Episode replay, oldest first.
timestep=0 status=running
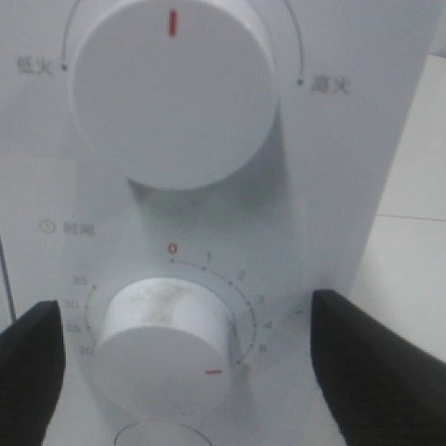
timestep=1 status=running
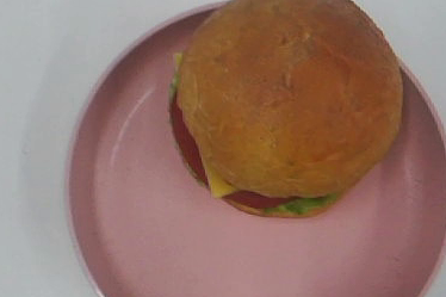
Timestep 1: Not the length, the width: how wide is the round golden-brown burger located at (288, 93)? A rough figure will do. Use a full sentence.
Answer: The round golden-brown burger located at (288, 93) is roughly 11 centimeters across.
